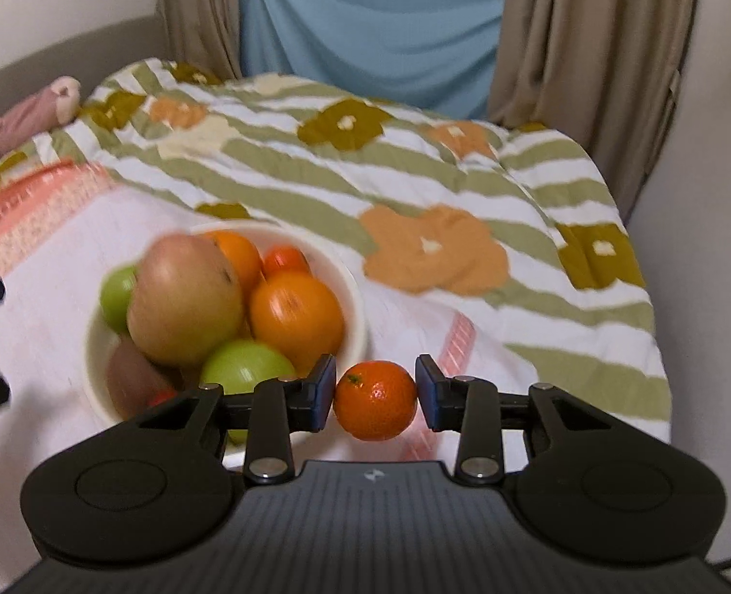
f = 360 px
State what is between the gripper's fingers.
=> A small, round orange fruit.
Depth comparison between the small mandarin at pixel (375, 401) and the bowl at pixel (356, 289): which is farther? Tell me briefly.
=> Farther: the bowl
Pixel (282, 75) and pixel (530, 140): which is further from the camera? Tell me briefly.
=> Pixel (282, 75) is farther.
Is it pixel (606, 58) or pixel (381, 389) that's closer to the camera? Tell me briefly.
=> Pixel (381, 389), I think.
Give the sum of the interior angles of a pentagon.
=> 540 degrees
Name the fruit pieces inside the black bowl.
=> The bowl is white, not black.
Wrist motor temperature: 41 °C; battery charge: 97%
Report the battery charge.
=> 97%
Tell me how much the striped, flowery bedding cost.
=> Can't tell from the photo.
